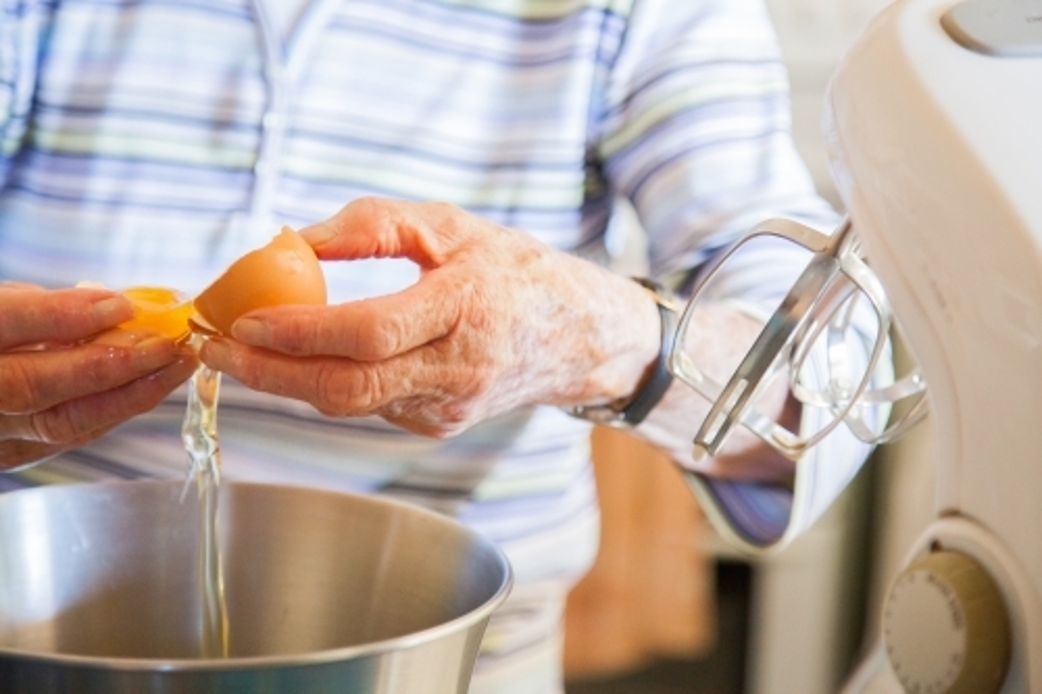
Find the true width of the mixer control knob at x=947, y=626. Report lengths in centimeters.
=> Edge to edge, the mixer control knob at x=947, y=626 spans 3.8cm.
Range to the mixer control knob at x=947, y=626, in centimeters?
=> The estimated depth of the mixer control knob at x=947, y=626 from the camera is 56.5cm.
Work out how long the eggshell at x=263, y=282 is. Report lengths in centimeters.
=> From one end to the other, the eggshell at x=263, y=282 is roughly 4.6cm.
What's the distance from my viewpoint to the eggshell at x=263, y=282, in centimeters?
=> The eggshell at x=263, y=282 sits 71.8cm from the camera.
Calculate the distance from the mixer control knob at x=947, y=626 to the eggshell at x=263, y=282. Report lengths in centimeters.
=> From the mixer control knob at x=947, y=626 to the eggshell at x=263, y=282 it is 27.3cm.
